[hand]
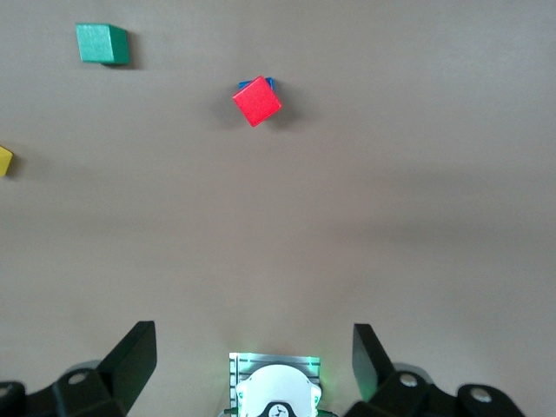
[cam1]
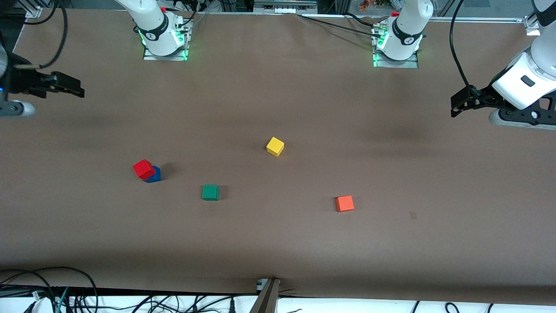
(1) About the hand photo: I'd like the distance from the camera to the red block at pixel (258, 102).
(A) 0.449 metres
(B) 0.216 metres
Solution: A
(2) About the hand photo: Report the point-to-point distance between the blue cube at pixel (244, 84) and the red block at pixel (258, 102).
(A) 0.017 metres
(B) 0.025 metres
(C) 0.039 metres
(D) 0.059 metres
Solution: D
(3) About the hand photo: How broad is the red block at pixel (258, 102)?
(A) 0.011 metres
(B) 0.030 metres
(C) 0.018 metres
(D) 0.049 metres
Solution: D
